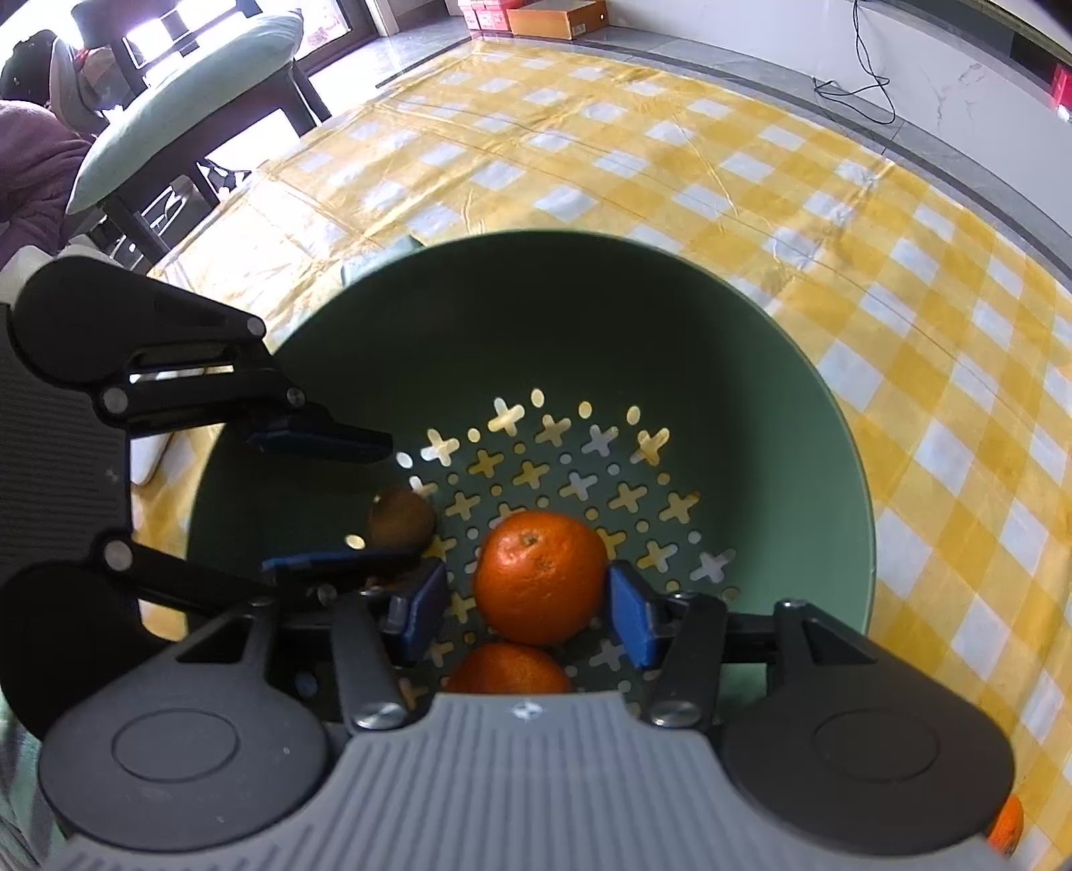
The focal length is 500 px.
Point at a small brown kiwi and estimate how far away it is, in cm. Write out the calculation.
Position in the image: (400, 518)
Edge pixels: (368, 516), (435, 522)
Apparent size = sqrt((435 - 368)^2 + (522 - 516)^2) = 67 px
True size ≈ 2.7 cm
Distance from the camera = focal length * true size / apparent size = 500 * 2.7 / 67 = 20.1 cm
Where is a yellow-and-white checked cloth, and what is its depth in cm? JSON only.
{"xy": [939, 337], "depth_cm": 19.4}
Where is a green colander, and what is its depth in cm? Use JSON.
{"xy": [593, 379], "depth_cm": 19.9}
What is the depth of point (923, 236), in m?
0.221
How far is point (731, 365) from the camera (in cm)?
14.5
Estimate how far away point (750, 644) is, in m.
0.088
